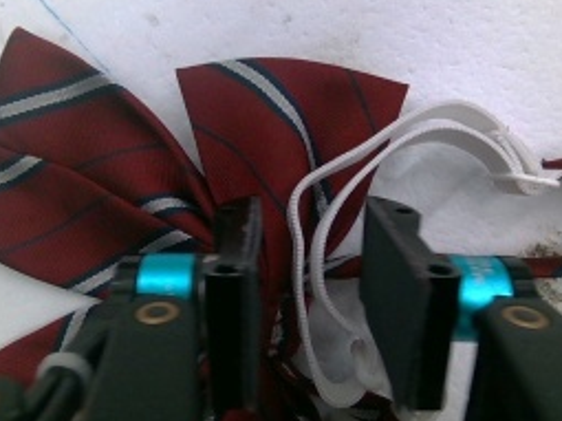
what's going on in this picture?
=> a black gripper with bright blue parts is positioned over dark red striped fabric and a looped white strap on a white surface.
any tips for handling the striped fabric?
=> pinch it gently and lift slowly so it doesn't crease or snag on the strap.
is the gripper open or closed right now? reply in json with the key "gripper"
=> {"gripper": "open"}
What's the distance from my viewpoint to the white elastic strap at (415, 135)? Tell me briefly.
=> Estimated at 0.116 m.
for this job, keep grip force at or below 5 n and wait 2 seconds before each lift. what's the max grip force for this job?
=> the max grip force is 5 n.
